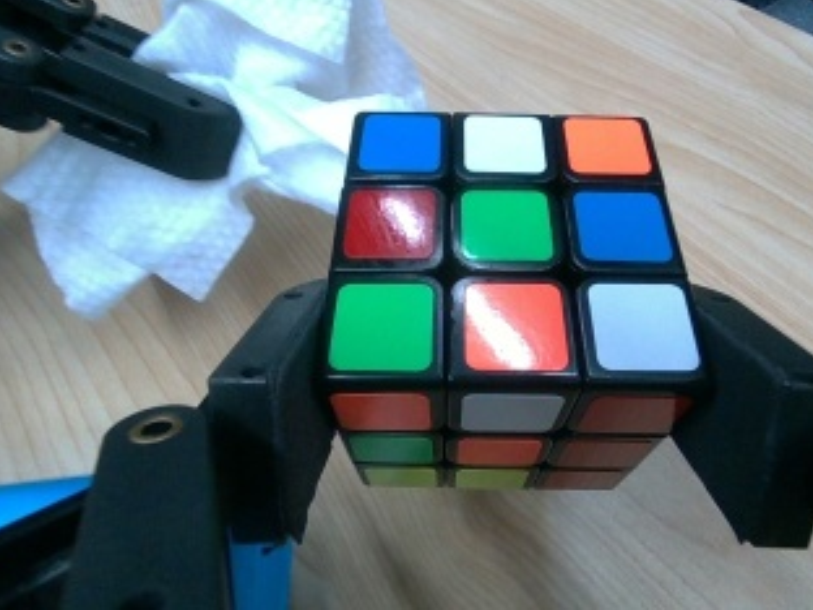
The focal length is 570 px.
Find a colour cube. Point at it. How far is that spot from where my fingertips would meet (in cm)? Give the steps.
Where the fingertips would meet: pixel (487, 329), depth ≈ 11.2 cm
Colour cube: pixel (514, 361), depth ≈ 7.2 cm
Forward = object depth - fingertip depth = 7.2 - 11.2 = -4.0 cm
Right of the fingertips ≈ 0.0 cm
Down from the fingertips ≈ 0.2 cm
Straight-line distance = sqrt(forward^2 + right^2 + down^2) = sqrt((-4.0)^2 + 0.0^2 + 0.2^2) = 4.0 cm
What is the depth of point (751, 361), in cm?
6.6
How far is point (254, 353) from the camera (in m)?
0.065
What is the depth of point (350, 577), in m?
0.151
